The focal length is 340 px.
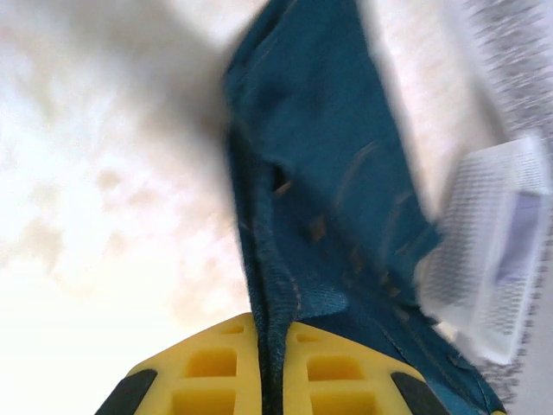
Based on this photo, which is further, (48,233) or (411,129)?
(411,129)

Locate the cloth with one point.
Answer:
(285, 260)

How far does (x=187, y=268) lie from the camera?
27.7 cm

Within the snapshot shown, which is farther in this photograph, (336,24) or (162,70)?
(336,24)

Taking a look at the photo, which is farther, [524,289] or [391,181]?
[524,289]

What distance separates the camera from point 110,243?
23.5cm

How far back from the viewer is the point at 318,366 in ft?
0.23

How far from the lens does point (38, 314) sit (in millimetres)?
212

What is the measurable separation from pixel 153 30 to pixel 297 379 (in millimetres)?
253

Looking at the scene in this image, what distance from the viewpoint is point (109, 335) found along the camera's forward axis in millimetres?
242

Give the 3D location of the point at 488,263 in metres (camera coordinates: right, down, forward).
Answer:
(0.310, 0.075, 0.480)

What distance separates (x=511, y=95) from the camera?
60.6 centimetres

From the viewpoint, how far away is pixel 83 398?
0.768ft

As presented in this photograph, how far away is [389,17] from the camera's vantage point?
0.42m

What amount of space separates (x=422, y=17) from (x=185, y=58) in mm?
385

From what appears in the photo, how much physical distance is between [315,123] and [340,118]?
1.59 inches

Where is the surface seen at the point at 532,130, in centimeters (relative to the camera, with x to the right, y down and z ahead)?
(51.7, -15.8, 66.4)

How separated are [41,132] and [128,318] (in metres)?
0.14
